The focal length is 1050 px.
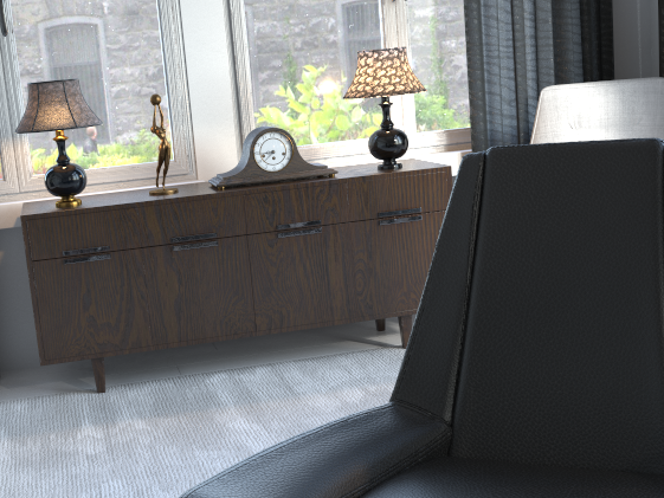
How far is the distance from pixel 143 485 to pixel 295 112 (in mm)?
1737

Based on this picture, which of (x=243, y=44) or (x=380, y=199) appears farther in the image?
(x=243, y=44)

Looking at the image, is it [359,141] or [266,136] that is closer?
[266,136]

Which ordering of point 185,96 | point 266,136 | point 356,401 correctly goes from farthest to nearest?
point 185,96, point 266,136, point 356,401

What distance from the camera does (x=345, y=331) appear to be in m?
3.89

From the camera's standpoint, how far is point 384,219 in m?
3.46

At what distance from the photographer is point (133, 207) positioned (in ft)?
10.6

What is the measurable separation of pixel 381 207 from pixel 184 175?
0.77m

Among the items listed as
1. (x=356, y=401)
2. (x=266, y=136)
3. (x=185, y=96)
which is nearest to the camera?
(x=356, y=401)

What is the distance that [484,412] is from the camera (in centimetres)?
170

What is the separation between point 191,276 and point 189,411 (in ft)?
1.49

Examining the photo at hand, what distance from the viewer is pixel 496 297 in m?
1.72

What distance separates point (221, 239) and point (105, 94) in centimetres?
76

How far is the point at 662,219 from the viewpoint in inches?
65.1

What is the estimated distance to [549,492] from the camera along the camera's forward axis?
4.95 feet

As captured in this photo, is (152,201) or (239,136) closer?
(152,201)

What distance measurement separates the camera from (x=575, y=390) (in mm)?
1660

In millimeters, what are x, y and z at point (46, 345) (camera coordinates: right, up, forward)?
(-896, -305, 3231)

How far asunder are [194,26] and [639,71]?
173 cm

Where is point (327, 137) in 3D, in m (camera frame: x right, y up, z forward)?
(-0.02, 0.41, 3.90)

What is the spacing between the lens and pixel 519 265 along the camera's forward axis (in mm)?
1720

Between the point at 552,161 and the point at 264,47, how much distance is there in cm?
221

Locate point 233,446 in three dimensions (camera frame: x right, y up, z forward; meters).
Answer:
(-0.26, -0.53, 2.77)
